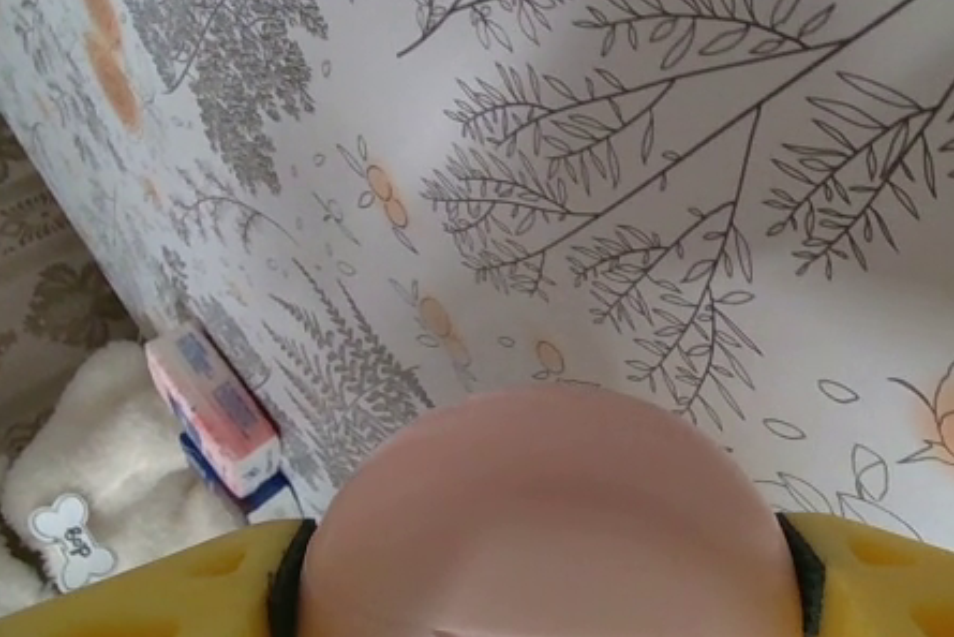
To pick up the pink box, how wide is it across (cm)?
About 3.5 cm

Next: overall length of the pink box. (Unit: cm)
About 8.7 cm

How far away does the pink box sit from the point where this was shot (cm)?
About 38.7 cm

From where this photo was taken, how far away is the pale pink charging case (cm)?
About 7.3 cm

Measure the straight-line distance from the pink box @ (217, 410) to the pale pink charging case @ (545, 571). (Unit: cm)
About 35.2 cm

